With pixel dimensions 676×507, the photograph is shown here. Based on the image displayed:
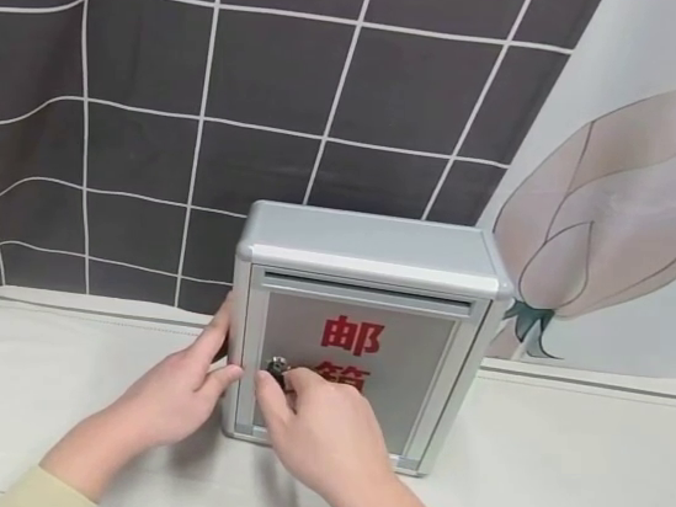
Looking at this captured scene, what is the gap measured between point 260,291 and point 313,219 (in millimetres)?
84

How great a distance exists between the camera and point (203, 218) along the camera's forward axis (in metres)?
0.662

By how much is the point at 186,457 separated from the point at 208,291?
0.757ft

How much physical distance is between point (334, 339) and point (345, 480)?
0.127 meters

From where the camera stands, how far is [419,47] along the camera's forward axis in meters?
0.534

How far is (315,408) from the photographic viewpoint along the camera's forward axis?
19.13 inches

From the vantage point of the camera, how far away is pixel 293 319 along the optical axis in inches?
20.60

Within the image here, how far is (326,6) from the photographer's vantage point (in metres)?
0.498

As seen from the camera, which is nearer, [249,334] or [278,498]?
[249,334]

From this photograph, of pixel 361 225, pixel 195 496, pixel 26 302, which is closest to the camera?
pixel 361 225

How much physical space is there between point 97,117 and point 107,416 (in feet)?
1.080

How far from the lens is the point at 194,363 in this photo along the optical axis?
51.7 centimetres

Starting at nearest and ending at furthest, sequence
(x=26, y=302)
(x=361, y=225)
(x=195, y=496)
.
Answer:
(x=361, y=225) < (x=195, y=496) < (x=26, y=302)

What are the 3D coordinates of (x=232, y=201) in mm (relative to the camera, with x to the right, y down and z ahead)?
(-116, -64, 639)

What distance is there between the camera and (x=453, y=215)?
65.9cm

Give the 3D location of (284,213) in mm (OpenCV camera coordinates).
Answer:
(-47, -40, 522)

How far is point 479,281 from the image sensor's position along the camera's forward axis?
19.41 inches

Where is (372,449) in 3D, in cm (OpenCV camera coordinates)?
(2.2, 16.7, 48.7)

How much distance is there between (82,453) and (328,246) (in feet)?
0.908

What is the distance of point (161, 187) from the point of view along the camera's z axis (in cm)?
62.2

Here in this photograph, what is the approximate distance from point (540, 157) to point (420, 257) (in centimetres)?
22.0

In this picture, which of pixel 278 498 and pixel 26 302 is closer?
pixel 278 498

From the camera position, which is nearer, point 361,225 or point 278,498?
point 361,225
